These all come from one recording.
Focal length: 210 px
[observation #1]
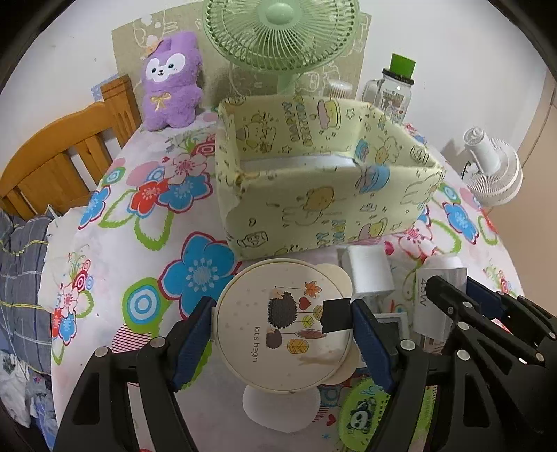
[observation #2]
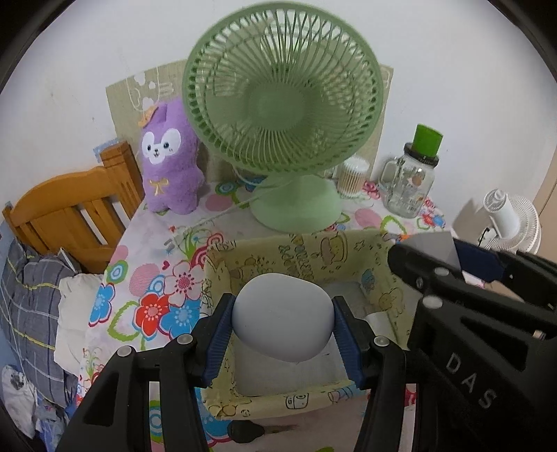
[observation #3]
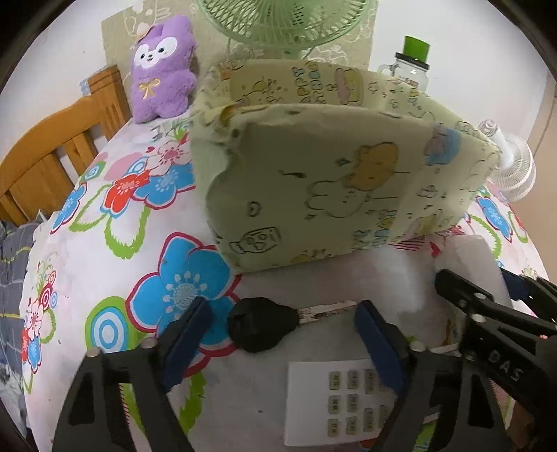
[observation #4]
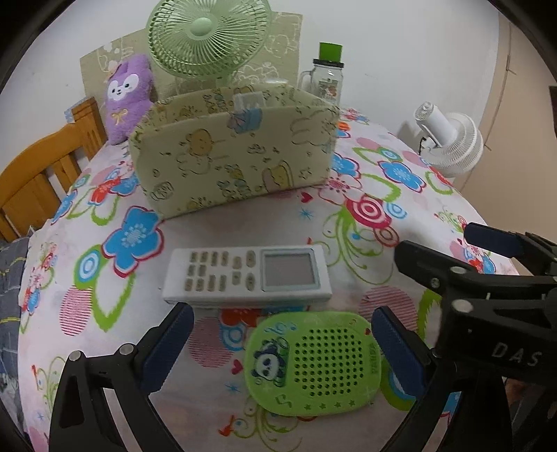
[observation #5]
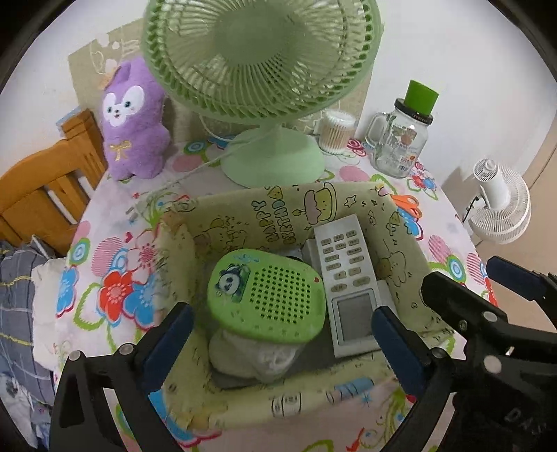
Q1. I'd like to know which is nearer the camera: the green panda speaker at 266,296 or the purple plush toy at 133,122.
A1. I'd say the green panda speaker.

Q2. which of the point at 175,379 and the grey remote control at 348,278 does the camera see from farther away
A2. The more distant is the grey remote control at 348,278.

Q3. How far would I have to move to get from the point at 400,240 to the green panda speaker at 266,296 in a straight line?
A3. Close to 12.3 cm.

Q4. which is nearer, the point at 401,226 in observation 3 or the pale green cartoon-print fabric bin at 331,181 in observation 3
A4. The pale green cartoon-print fabric bin at 331,181 in observation 3 is in front.

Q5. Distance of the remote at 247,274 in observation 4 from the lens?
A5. Estimated at 14.9 cm.

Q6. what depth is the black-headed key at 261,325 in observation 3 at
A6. The depth is 11.2 cm.

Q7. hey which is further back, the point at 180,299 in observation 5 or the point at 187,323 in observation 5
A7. It would be the point at 180,299 in observation 5.

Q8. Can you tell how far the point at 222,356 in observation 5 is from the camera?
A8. 16.3 cm.

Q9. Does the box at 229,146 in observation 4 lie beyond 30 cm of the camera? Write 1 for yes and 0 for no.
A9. 0

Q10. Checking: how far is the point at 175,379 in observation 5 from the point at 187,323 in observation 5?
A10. It comes to 3.7 cm.

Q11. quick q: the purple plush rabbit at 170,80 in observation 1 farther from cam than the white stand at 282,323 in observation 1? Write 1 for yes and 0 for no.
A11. 1

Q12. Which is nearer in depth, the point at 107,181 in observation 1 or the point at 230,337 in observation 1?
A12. Pretty sure it's the point at 230,337 in observation 1.

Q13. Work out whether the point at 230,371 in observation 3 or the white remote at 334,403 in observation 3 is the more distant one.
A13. The point at 230,371 in observation 3, I'd say.

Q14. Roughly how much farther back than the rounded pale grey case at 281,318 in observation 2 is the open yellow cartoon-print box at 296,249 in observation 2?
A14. The open yellow cartoon-print box at 296,249 in observation 2 sits 12.1 cm further back.

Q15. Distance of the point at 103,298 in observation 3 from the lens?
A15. 11.5 cm from the camera.

